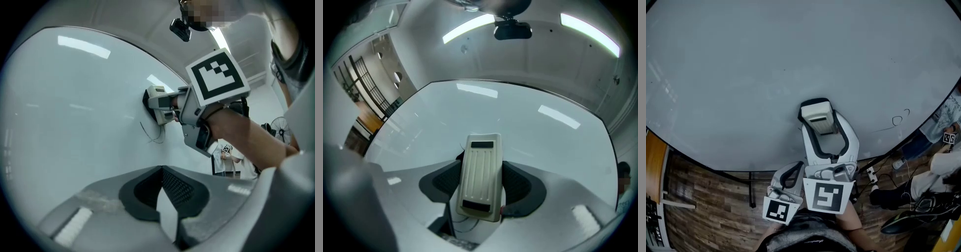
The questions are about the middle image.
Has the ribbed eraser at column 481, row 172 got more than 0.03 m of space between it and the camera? yes
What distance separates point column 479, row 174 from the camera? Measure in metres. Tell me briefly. 0.076 m or so.
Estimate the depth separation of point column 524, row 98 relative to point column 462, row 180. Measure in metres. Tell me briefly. Point column 524, row 98 is farther by 0.133 m.
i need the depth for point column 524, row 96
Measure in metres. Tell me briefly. It's roughly 0.213 m from the lens.
